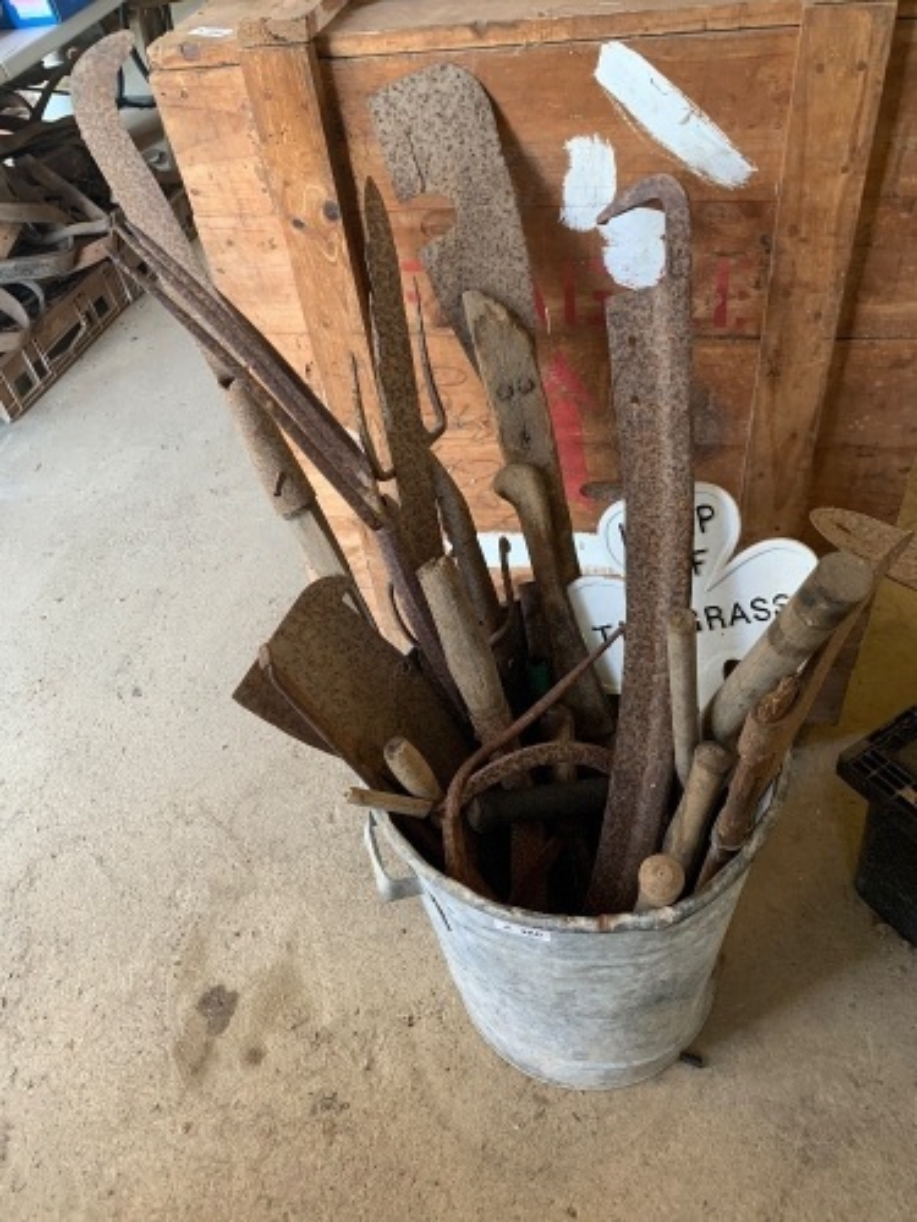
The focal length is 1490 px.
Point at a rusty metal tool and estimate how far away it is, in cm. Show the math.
Position in the image: (646, 541)
Endpoints: (632, 907), (661, 174)
Span in pixels = √((661 − 632)² + (907 − 174)²) = 734 px
Physical span ≈ 53.5 cm
Distance = focal length × physical span / span in pixels = 1490 × 53.5 / 734 = 108.6 cm
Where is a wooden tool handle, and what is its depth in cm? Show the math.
Position in the image: (553, 595)
Endpoints: (514, 463), (597, 739)
Span in pixels = √((597 − 514)² + (739 − 463)²) = 288 px
Physical span ≈ 23.1 cm
Distance = focal length × physical span / span in pixels = 1490 × 23.1 / 288 = 119.5 cm
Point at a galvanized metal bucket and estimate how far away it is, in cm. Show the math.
Position in the image: (578, 969)
Endpoints: (382, 895), (710, 988)
Span in pixels = √((710 − 382)² + (988 − 895)²) = 341 px
Physical span ≈ 26.5 cm
Distance = focal length × physical span / span in pixels = 1490 × 26.5 / 341 = 115.8 cm
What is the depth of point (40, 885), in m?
1.563
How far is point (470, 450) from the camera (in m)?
1.406
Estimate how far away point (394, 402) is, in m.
1.071
